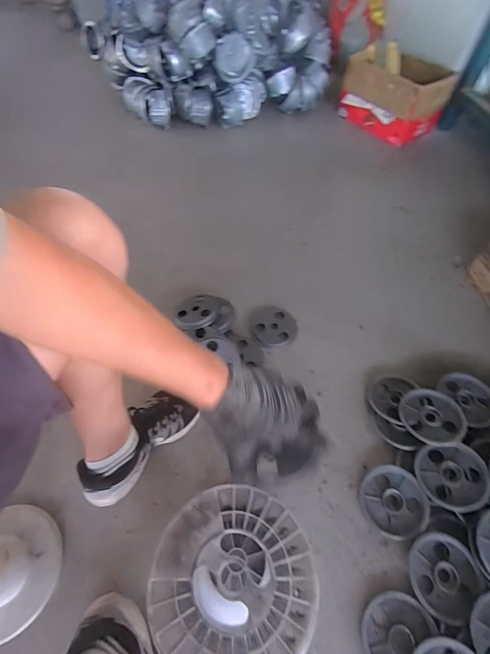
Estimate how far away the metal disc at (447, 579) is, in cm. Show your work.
Endpoints: (447, 534), (447, 624)
True size ≈ 15.6 cm
Apparent size = 624 − 534 = 90 px
Focal length ≈ 320 px
Distance = focal length × true size / apparent size = 320 × 15.6 / 90 = 55.5 cm
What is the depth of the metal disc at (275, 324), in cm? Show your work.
Endpoints: (248, 327), (297, 327)
True size ≈ 12.9 cm
Apparent size = 297 − 248 = 49 px
Distance = focal length × true size / apparent size = 320 × 12.9 / 49 = 84.2 cm
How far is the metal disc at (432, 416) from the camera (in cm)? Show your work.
Endpoints: (399, 417), (465, 417)
True size ≈ 13.8 cm
Apparent size = 465 − 399 = 66 px
Distance = focal length × true size / apparent size = 320 × 13.8 / 66 = 66.9 cm
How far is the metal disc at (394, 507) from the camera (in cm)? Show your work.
Endpoints: (394, 465), (394, 540)
True size ≈ 14.6 cm
Apparent size = 540 − 465 = 75 px
Distance = focal length × true size / apparent size = 320 × 14.6 / 75 = 62.3 cm
